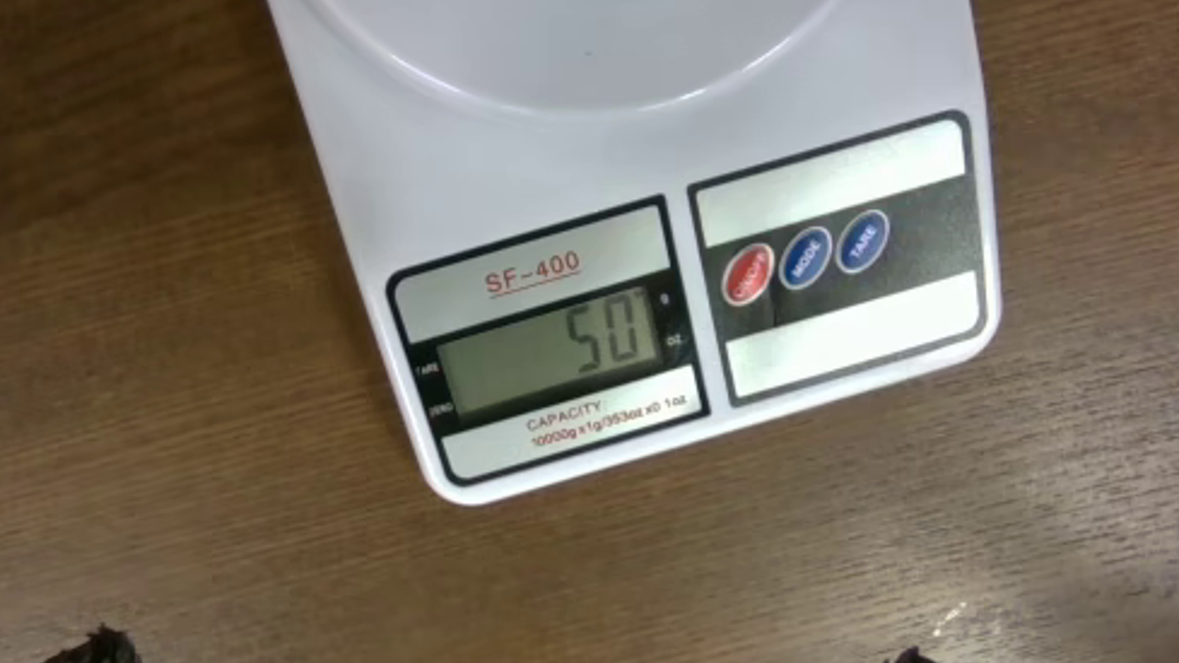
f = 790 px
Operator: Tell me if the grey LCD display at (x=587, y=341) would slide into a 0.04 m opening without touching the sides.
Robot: Yes.
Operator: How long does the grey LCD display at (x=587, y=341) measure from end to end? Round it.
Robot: 0.05 m.
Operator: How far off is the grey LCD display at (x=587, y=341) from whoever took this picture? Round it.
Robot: 0.19 m.
